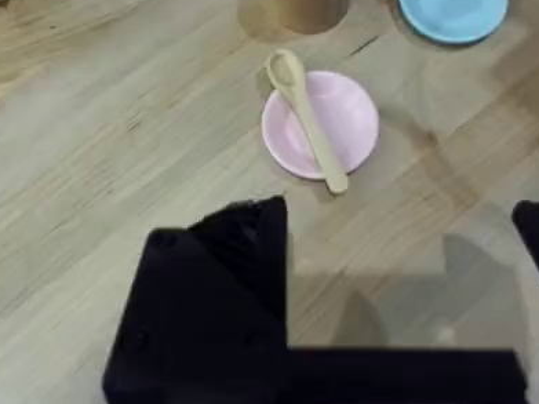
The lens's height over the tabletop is 12.8 inches.
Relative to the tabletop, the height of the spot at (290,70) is 0.6 inches.
